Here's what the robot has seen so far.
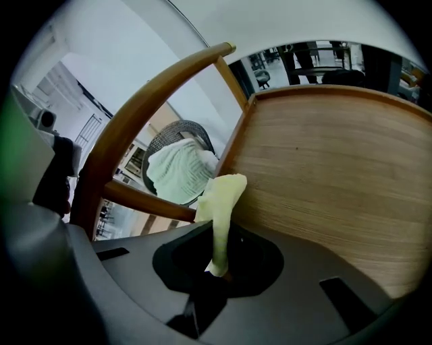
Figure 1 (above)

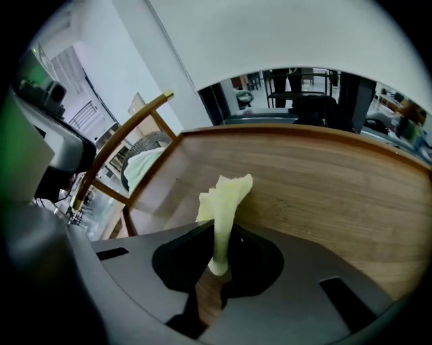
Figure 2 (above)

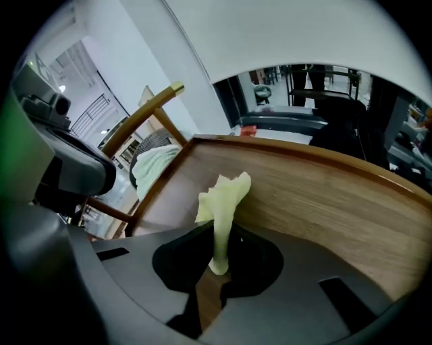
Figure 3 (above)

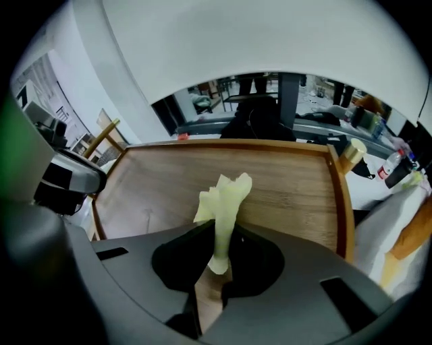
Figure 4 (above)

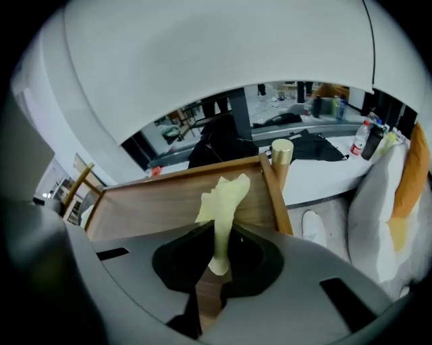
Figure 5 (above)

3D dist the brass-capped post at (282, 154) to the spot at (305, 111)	104.2 cm
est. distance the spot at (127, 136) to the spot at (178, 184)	69.7 cm
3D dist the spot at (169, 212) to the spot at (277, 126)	77.5 cm
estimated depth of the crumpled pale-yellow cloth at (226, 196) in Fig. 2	11.0 cm
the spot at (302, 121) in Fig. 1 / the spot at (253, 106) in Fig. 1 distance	10.2 cm
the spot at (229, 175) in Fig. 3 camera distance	14.6 cm
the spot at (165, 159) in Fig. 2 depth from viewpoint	26.4 cm
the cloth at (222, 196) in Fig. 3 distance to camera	10.8 cm
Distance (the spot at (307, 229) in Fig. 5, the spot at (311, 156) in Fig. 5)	47.9 cm
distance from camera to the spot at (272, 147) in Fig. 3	12.8 cm
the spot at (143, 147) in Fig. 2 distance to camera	74.7 cm
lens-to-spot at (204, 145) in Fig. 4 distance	18.5 cm
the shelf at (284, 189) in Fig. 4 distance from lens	10.8 cm
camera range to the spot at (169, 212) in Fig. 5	14.1 cm
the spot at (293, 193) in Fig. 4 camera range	10.1 cm
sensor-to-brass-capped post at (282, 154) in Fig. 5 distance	9.5 cm
